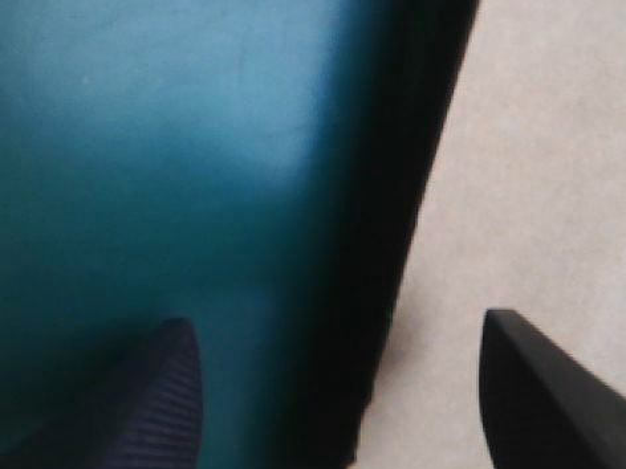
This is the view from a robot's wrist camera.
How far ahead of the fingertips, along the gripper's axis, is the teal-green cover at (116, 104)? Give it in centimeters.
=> 0.7 centimeters
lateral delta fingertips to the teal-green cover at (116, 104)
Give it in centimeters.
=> left 3.8 centimeters
